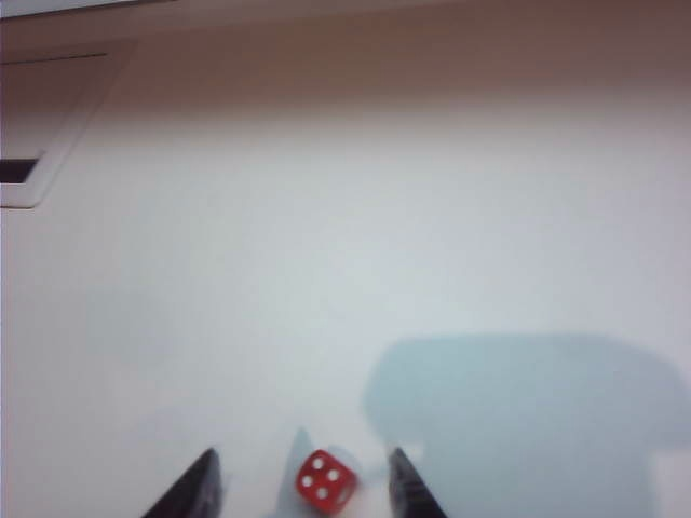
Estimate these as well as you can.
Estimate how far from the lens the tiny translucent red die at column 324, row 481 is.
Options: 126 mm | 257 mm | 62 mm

126 mm

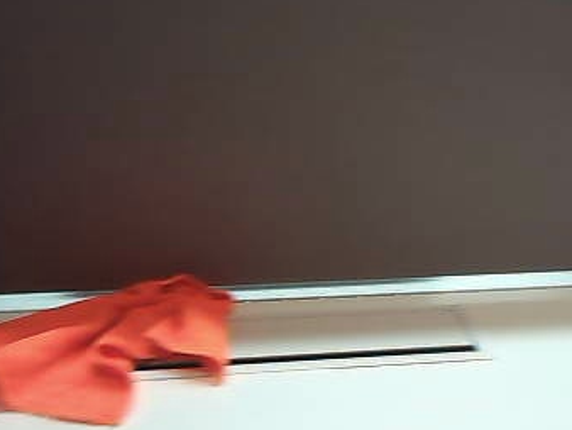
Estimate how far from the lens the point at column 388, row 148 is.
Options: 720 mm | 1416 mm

720 mm

